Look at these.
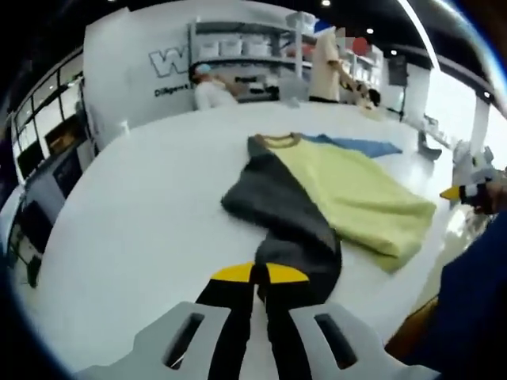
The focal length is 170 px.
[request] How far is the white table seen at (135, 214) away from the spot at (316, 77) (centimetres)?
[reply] ~163 centimetres
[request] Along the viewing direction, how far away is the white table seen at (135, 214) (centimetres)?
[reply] ~24 centimetres
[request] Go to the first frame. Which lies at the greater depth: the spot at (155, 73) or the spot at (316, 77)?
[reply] The spot at (155, 73)
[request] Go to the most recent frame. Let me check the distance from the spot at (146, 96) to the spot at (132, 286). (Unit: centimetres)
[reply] ~272 centimetres
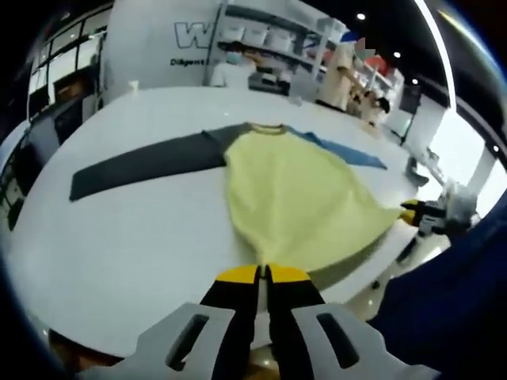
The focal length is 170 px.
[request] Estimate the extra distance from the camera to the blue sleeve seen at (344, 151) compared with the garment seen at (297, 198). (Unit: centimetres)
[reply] ~25 centimetres
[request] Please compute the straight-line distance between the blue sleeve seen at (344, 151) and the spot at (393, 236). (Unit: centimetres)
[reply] ~34 centimetres
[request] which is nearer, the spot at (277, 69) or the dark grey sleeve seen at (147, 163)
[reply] The dark grey sleeve seen at (147, 163)
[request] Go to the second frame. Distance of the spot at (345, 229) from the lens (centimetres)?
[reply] ~23 centimetres
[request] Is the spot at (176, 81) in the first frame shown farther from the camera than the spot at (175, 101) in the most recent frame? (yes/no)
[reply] Yes
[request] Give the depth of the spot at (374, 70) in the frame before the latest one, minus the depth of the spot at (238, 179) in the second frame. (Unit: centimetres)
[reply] 242 centimetres
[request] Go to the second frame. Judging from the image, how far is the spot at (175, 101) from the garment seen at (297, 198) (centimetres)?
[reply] ~63 centimetres
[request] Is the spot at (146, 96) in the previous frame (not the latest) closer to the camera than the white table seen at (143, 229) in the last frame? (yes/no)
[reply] No
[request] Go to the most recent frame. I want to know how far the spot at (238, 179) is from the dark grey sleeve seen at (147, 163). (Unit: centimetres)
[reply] ~17 centimetres
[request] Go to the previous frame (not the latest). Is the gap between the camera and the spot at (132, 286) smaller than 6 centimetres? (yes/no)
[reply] No
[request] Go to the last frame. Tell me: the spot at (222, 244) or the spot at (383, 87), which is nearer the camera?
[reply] The spot at (222, 244)
